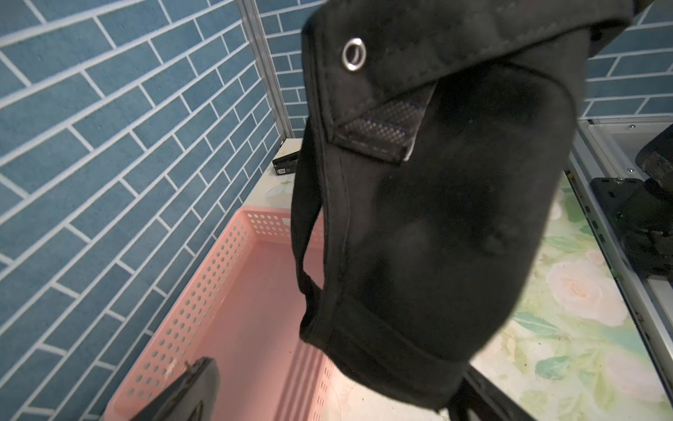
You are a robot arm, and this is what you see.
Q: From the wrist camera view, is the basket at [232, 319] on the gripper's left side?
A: yes
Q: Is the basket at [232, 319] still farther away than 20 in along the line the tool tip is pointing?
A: no
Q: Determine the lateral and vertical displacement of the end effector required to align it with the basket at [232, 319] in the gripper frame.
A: left by 6.7 in, down by 9.3 in
